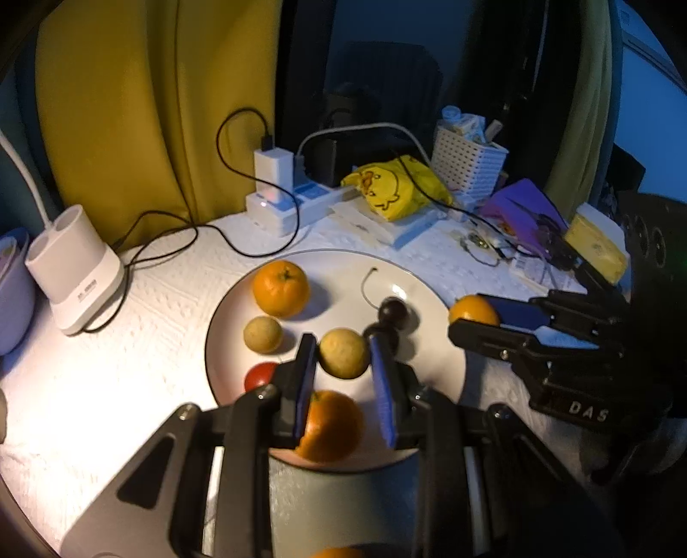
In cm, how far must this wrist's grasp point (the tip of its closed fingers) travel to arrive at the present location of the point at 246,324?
7.4

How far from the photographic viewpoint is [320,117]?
0.333 meters

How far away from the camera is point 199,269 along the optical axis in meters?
0.231

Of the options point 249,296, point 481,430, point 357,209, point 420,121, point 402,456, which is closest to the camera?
point 481,430

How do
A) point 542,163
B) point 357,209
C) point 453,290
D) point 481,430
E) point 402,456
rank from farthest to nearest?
point 542,163, point 357,209, point 453,290, point 402,456, point 481,430

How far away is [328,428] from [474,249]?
286 millimetres

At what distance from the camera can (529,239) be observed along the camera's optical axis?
0.292m

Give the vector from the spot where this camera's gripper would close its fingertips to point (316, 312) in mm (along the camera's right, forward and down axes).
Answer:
(-19, 75, -7)

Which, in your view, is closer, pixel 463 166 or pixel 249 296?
pixel 249 296

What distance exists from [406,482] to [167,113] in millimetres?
355

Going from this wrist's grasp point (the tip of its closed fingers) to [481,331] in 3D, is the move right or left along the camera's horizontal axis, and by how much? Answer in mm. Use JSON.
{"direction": "right", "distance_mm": 77}

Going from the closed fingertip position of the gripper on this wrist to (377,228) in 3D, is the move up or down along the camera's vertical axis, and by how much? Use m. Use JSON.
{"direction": "up", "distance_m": 0.089}

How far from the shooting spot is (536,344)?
0.104 meters

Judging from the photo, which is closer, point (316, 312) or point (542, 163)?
point (316, 312)

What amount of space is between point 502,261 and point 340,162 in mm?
241

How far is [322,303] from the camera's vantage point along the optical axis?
0.698 feet

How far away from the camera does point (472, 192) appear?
36.2cm

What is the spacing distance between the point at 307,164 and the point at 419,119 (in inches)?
16.12

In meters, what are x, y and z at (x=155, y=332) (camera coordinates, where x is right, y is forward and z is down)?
(-0.153, 0.173, 0.045)

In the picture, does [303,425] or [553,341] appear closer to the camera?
[303,425]

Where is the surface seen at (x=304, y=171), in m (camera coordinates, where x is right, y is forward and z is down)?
(-0.048, 0.318, -0.137)

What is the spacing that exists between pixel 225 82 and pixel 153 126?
8.1 cm

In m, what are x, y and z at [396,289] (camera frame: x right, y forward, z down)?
(0.046, 0.219, 0.010)

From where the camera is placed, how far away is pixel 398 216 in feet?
0.941

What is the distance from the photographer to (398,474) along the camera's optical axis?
0.125m

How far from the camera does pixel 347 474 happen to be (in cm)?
10.2

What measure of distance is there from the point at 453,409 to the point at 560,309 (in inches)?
5.21
